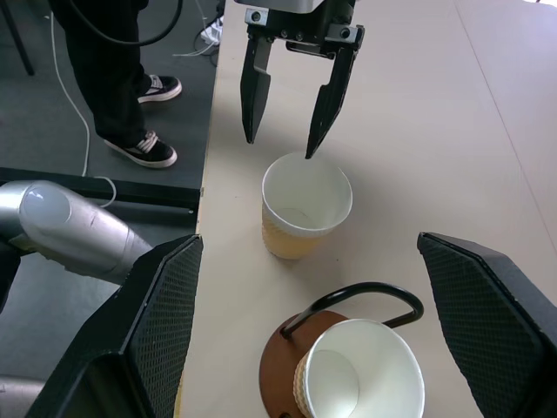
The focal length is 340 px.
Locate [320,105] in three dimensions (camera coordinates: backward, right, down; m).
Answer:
(-0.239, 0.032, -0.072)

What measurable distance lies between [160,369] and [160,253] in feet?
0.09

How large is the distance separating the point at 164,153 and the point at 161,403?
1241 millimetres

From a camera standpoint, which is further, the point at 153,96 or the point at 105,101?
the point at 153,96

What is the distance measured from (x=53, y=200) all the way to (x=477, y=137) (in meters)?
0.54

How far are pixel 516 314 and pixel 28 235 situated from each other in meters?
0.46

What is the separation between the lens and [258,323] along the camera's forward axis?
0.964 ft

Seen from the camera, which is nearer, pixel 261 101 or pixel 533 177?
pixel 261 101

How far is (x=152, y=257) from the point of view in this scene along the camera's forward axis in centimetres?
8.0

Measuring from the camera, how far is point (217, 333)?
0.28 metres

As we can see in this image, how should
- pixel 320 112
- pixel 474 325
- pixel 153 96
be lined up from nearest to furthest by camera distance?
pixel 474 325
pixel 320 112
pixel 153 96

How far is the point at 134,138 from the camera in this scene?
1158 millimetres

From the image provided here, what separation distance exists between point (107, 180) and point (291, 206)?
35.56 inches

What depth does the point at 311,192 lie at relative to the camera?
31.8 cm

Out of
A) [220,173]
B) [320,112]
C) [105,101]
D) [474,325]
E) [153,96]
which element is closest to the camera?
[474,325]

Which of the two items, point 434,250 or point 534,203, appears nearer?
point 434,250

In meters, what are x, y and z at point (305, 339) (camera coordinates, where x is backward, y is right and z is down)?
(-0.289, 0.026, 0.110)

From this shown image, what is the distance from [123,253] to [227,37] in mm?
331

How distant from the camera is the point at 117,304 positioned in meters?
0.07

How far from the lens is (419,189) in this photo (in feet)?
1.27

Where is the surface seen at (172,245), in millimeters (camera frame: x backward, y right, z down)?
(-89, -26, 9)

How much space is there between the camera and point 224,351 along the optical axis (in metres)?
0.28

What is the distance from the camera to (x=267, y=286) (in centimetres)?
31.1
